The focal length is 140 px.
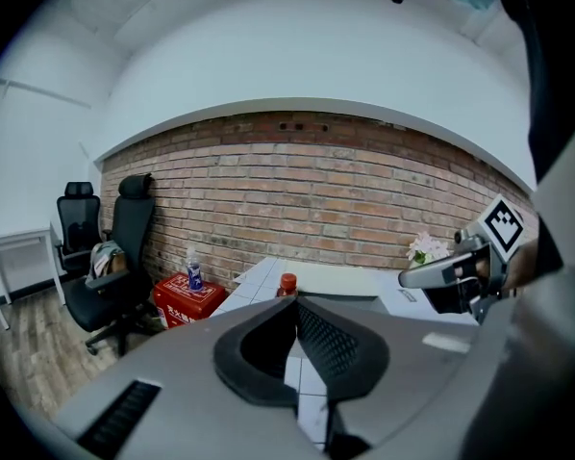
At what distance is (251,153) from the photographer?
0.64m

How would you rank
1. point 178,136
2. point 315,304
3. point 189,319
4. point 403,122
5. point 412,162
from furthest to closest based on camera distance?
point 178,136 > point 189,319 > point 412,162 > point 403,122 > point 315,304

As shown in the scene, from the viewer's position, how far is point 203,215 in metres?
0.73

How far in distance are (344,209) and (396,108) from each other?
480 millimetres

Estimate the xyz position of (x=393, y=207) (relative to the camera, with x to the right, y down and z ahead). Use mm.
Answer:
(482, -100, 565)

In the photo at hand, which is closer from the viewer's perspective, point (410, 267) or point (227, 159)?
point (410, 267)

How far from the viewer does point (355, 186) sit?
58.4 cm

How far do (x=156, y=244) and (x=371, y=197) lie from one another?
1.36 metres

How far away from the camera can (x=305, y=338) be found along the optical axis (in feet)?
0.31

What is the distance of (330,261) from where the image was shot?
64.4 cm

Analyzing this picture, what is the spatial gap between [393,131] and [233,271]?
42.39 inches

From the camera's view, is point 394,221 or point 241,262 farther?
point 241,262

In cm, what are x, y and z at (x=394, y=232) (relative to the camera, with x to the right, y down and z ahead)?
(49.4, 1.4, 57.8)

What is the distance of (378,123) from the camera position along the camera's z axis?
51.9 centimetres

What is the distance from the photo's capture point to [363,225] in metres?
0.60

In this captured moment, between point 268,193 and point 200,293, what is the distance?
610mm

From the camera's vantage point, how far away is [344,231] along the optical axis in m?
0.62

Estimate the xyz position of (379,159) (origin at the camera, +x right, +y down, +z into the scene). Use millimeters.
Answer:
(414, -318, 547)

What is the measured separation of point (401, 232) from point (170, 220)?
1290 millimetres

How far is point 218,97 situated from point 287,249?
0.79 metres

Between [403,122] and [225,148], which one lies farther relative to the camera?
[225,148]

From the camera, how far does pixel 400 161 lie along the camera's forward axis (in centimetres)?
52.9

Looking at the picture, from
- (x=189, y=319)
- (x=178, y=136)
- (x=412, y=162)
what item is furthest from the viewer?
(x=178, y=136)
